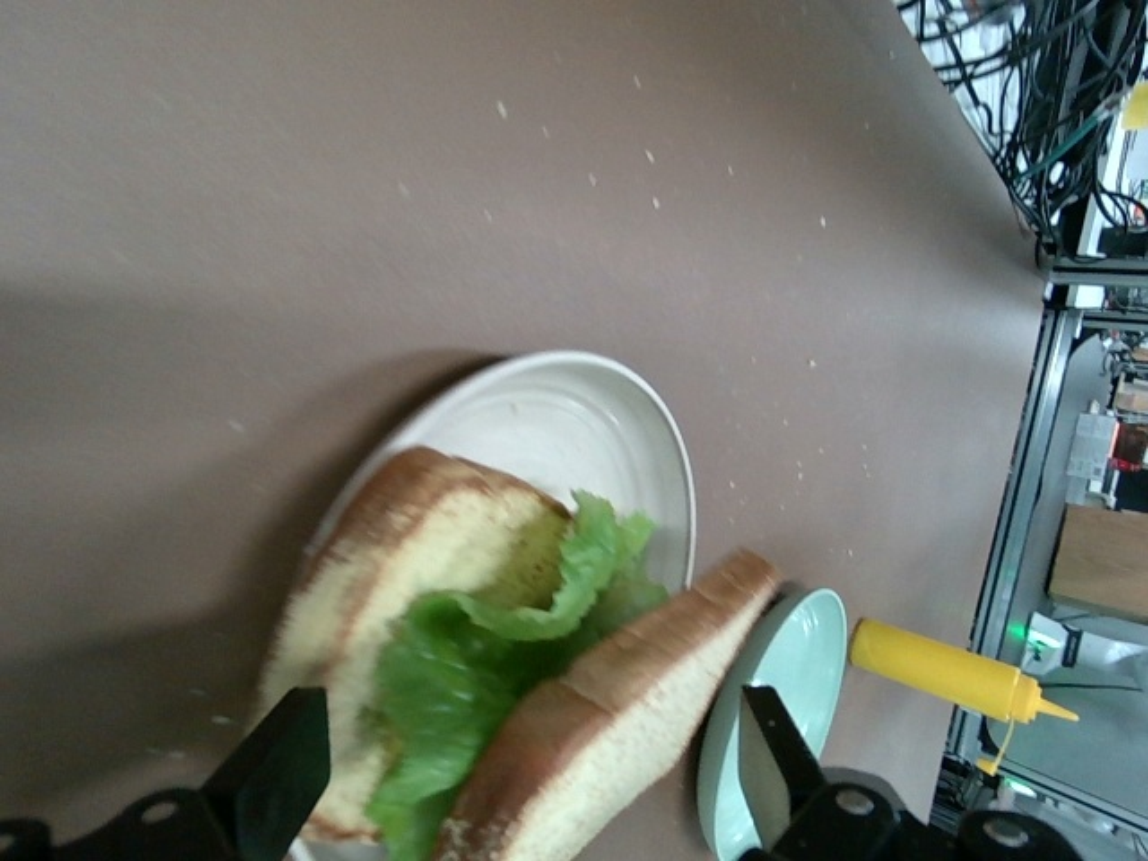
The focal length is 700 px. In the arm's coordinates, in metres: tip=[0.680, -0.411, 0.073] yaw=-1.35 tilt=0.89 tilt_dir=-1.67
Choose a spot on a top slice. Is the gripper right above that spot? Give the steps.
Top slice: pixel (617, 711)
Going straight down, the gripper lands at: (451, 650)
Offset right in the image ≈ 0.023 m
Offset up in the image ≈ -0.014 m
Image right, in the arm's axes = (cos(yaw), sin(yaw)) = (cos(-1.35), sin(-1.35)) = (0.219, -0.976)
Image up, in the arm's axes = (-sin(yaw), cos(yaw)) = (0.976, 0.219)
Move = offset right × image right + offset up × image up = 0.023 × (0.219, -0.976) + (-0.014) × (0.976, 0.219) = (-0.009, -0.026) m
Goal = tip + move = (0.680, -0.411) + (-0.009, -0.026) = (0.671, -0.437) m
Length of the move = √((-0.009)² + (-0.026)²) = 0.028 m
Lined up (within 0.02 m)? 0.028 ≥ 0.02, so no
